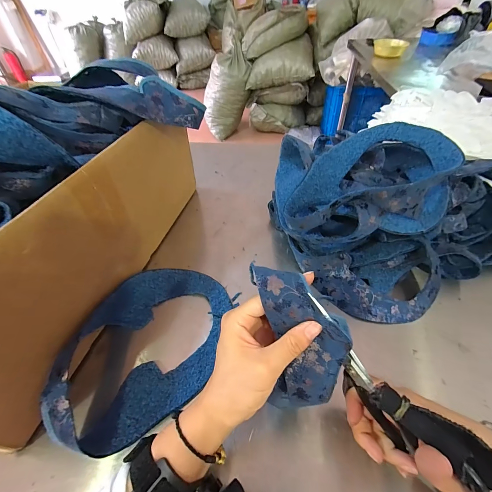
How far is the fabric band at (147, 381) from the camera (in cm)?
33.9
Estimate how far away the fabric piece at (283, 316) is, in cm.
22.0
